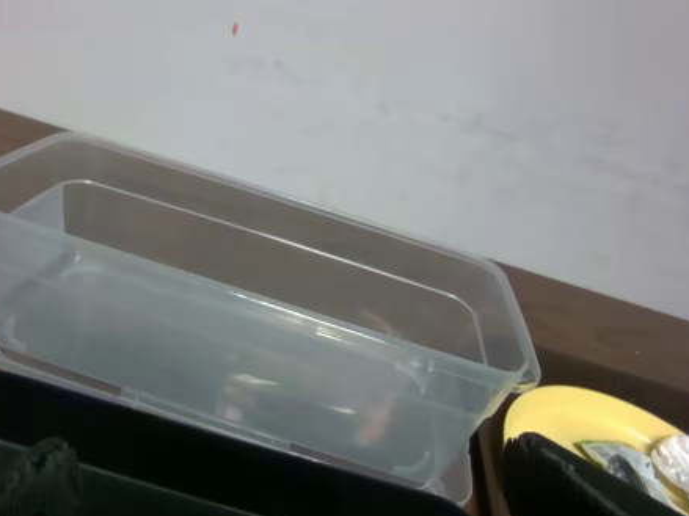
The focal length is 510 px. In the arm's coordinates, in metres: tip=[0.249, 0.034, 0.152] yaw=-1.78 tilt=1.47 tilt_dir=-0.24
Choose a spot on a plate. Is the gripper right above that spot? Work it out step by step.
Plate: pixel (570, 416)
Going straight down, the gripper lands: below the image
Error right in the image: about 0.254 m
Error up in the image: about 0.202 m
Image right, in the arm's axes = (cos(yaw), sin(yaw)) = (cos(-1.78), sin(-1.78)) = (-0.208, -0.978)
Image up, in the arm's axes = (-sin(yaw), cos(yaw)) = (0.978, -0.208)
Move = error right * image right + error up * image up = 0.254 * (-0.208, -0.978) + 0.202 * (0.978, -0.208) = (0.145, -0.290) m
Goal = tip + move = (0.249, 0.034) + (0.145, -0.290) = (0.394, -0.256) m
Distance to move = sqrt(0.145^2 + (-0.290)^2) = 0.324 m
Lined up (within 0.02 m)? 0.324 >= 0.02, so no
